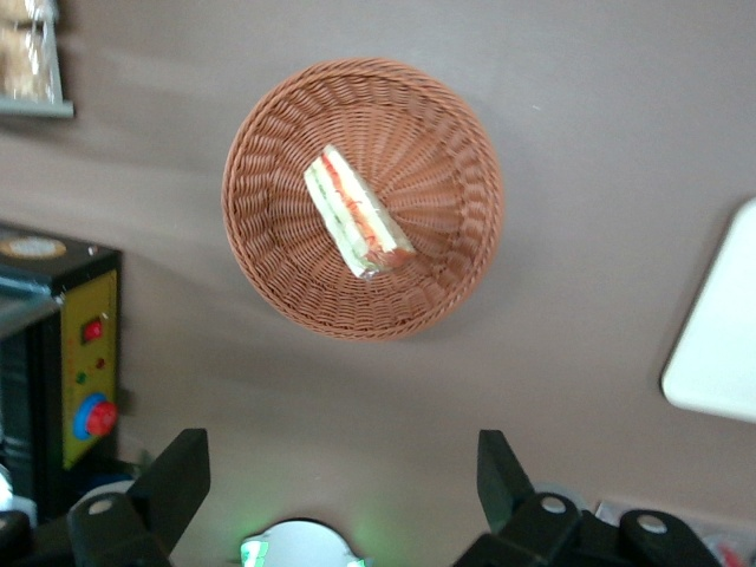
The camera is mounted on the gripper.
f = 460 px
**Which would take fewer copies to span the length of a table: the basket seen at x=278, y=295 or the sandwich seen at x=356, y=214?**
The basket.

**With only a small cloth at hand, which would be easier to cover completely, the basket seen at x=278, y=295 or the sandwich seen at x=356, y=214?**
The sandwich.

